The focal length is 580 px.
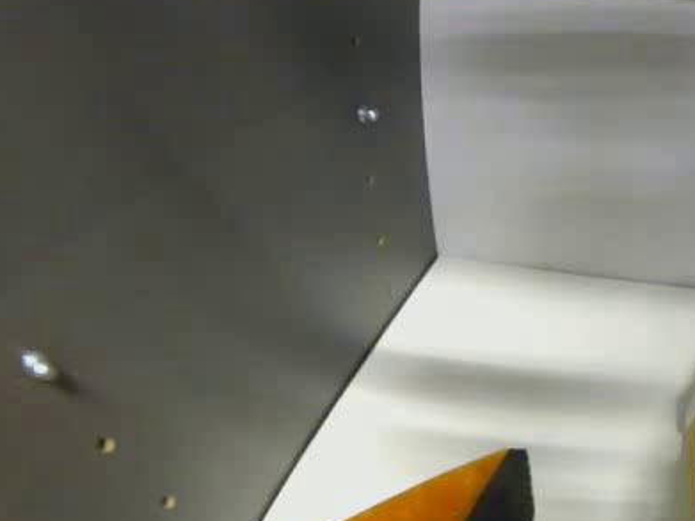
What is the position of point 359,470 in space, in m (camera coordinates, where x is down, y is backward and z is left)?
(0.079, -0.188, 0.003)

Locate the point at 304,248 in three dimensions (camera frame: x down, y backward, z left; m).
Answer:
(-0.004, -0.197, 0.015)

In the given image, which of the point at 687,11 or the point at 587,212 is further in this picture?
the point at 587,212

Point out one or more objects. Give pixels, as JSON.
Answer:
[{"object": "shoe cabinet", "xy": [134, 139]}]

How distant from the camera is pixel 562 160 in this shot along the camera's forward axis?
0.761 ft

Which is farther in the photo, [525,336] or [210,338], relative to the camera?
[525,336]

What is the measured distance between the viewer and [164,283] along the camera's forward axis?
0.469 feet

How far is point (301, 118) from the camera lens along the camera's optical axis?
0.181 m

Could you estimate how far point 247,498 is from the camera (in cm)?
17.2

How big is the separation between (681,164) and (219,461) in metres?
0.215

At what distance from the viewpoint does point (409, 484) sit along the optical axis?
178mm

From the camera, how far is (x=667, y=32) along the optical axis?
0.178 metres

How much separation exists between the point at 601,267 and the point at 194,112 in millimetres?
199

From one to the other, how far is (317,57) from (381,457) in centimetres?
14.8

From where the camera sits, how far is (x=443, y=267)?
0.931 ft

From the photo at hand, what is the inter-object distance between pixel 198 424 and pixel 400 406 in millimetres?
84

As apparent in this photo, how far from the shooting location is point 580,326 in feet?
0.737
